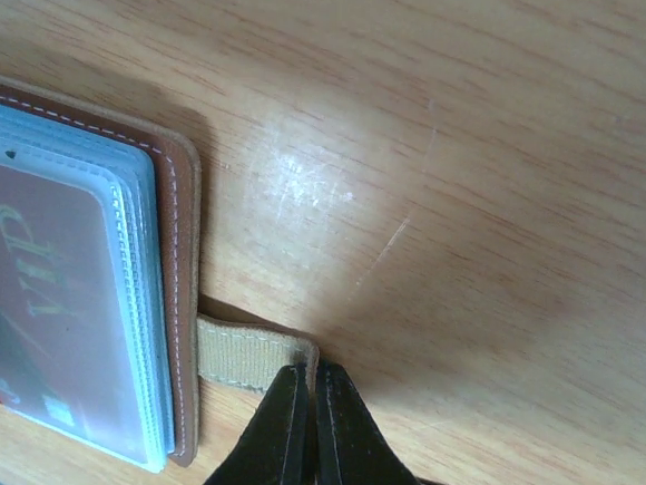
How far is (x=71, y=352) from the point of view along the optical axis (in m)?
0.096

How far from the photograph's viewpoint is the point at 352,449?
6.1 cm

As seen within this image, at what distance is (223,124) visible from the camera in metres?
0.070

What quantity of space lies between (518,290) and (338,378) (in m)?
0.036

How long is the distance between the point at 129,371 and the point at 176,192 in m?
0.045

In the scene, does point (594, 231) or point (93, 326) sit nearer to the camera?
point (594, 231)

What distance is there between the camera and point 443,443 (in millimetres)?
96

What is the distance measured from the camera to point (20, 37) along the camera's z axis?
0.073 m

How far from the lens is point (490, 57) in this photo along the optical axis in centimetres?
5.4

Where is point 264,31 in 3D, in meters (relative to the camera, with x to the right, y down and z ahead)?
(-0.008, -0.030, 0.061)

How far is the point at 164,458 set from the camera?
0.383 ft

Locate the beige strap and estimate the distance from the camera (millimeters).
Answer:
[247, 352], 96 millimeters

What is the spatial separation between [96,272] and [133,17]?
4.4 cm

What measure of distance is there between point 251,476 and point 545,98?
6.0 centimetres

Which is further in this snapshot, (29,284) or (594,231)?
(29,284)

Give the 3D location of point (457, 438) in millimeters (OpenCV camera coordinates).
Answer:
(28, 41, 94)

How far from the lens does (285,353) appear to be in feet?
0.305

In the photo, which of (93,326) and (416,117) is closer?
(416,117)
